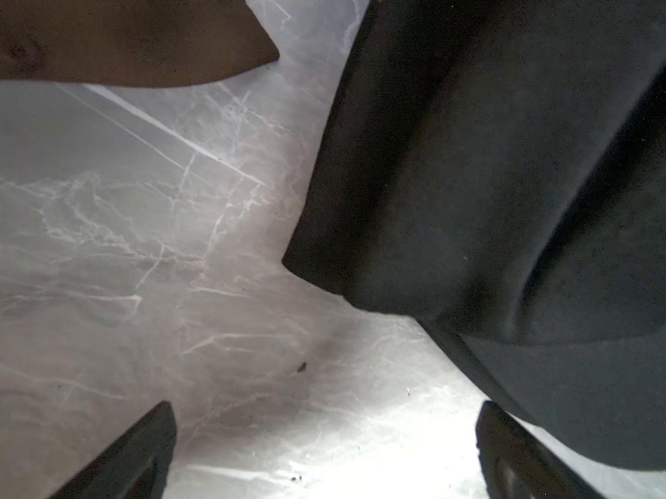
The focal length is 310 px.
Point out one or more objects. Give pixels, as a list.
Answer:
- black cap [542, 187]

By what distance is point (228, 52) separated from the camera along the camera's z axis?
12.9 cm

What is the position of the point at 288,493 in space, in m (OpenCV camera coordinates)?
(-0.019, 0.095, 0.130)

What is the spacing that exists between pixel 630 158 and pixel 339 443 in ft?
0.44

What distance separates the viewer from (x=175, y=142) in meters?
0.14

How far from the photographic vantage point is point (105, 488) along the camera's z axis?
6.6 cm

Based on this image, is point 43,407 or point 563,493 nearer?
point 563,493

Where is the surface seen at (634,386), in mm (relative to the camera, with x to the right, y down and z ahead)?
(128, 54, 134)

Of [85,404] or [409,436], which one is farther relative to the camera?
[409,436]

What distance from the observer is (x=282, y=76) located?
0.506 ft

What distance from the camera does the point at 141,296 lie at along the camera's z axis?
129mm

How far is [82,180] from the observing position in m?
0.13

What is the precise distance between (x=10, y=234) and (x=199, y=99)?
93 millimetres

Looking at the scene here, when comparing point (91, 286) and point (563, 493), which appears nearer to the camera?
point (563, 493)

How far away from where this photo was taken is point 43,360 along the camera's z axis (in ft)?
0.39

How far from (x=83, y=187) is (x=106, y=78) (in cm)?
5.7

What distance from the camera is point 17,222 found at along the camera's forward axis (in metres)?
0.12

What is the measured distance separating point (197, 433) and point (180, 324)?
1.64 inches
